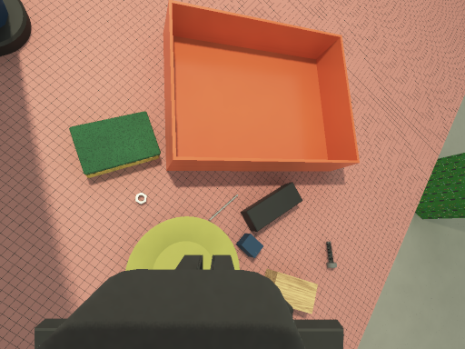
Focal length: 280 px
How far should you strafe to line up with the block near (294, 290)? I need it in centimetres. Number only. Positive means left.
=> -10.3
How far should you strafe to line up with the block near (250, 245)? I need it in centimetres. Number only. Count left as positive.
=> -4.3
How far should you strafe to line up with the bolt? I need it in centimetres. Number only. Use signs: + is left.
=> -17.2
